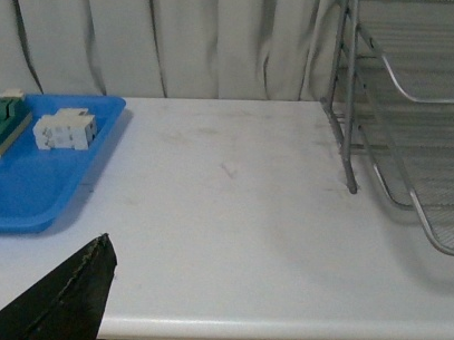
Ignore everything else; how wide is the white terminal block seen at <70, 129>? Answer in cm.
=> 8.5 cm
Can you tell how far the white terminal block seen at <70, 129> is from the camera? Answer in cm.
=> 61.9 cm
